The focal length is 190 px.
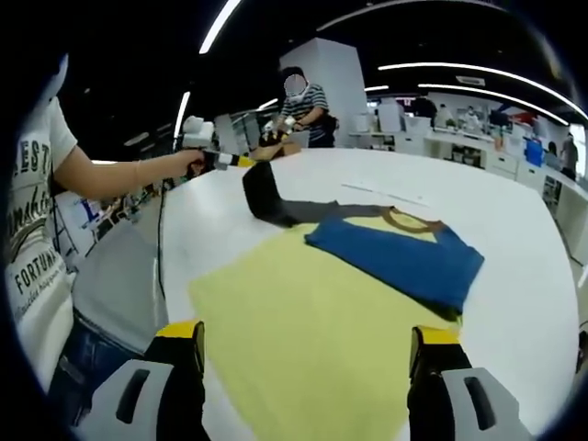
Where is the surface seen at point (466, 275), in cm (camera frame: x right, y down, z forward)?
(23.5, 5.6, 20.5)

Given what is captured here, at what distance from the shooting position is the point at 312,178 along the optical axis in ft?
2.358

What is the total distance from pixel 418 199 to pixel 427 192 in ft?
0.227

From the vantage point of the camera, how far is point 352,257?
0.301m

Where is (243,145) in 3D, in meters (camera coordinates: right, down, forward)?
(-1.668, -2.500, 4.782)

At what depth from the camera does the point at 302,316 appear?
229 millimetres

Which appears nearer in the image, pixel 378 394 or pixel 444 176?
pixel 378 394

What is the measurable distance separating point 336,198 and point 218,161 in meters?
0.316

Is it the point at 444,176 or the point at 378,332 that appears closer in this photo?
the point at 378,332

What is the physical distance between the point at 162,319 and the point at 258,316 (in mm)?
186

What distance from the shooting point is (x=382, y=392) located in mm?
128

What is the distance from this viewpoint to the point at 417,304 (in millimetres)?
204

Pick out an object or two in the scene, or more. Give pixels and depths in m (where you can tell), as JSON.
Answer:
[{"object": "collar", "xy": [412, 220], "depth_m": 0.350}, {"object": "sleeve", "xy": [266, 195], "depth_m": 0.471}, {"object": "white printed shirt", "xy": [32, 220]}, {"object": "garment", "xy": [312, 312], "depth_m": 0.231}]

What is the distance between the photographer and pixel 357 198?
1.617 ft

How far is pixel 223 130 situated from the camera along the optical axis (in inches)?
177.45

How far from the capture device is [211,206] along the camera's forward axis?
684 mm

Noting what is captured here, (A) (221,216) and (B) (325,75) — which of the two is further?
(B) (325,75)

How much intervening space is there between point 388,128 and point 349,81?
1.306 meters
